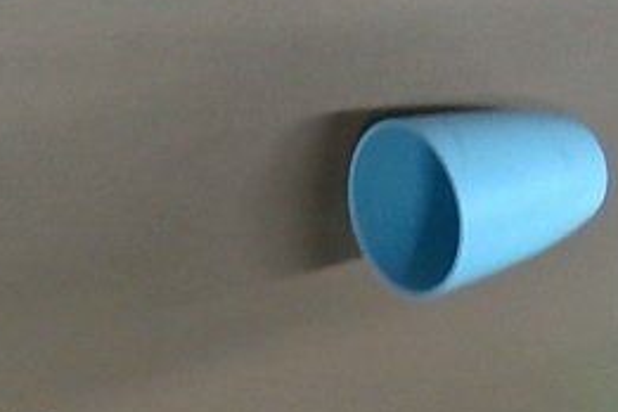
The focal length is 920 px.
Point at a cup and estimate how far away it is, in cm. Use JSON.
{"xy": [479, 202], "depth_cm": 36.7}
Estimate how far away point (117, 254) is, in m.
0.370
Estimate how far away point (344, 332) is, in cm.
45.2
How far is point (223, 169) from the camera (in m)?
0.382
